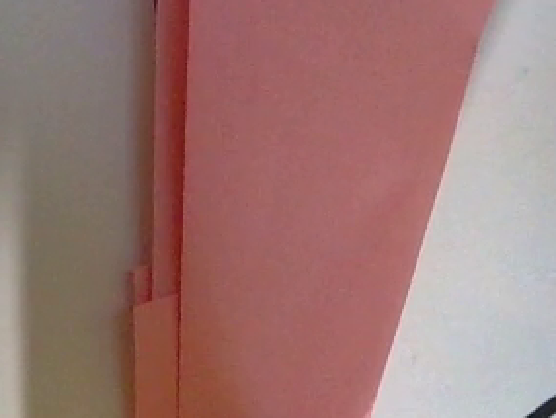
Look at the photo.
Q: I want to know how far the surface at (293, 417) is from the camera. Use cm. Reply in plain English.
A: In camera coordinates, the surface at (293, 417) has a depth of 9.6 cm.
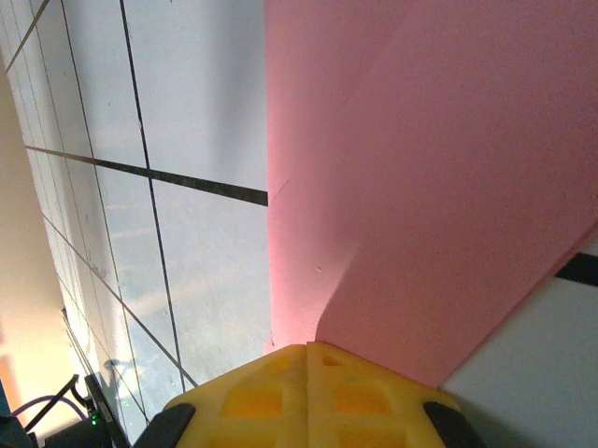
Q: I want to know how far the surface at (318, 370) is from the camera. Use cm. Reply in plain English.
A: In camera coordinates, the surface at (318, 370) has a depth of 7.5 cm.
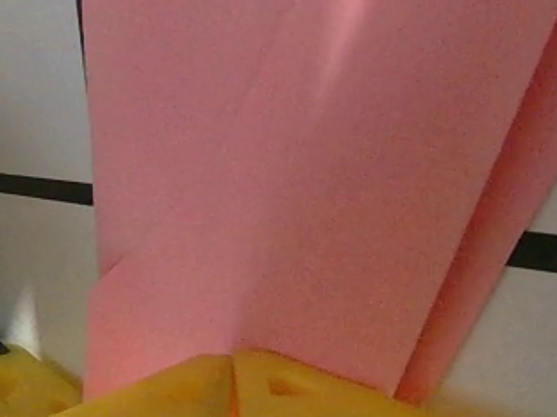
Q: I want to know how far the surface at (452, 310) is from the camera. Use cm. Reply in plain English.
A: In camera coordinates, the surface at (452, 310) has a depth of 8.2 cm.
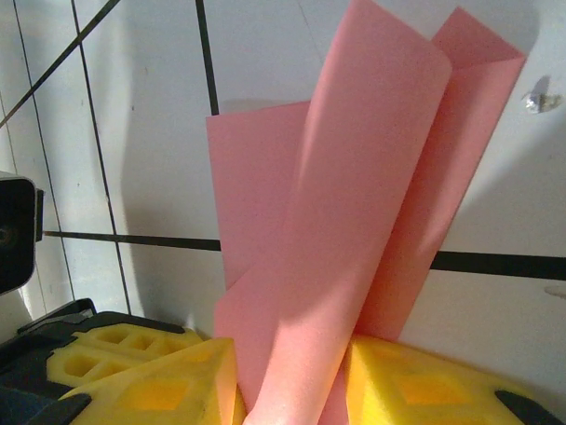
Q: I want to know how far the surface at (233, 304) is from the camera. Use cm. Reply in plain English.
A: In camera coordinates, the surface at (233, 304) has a depth of 12.6 cm.
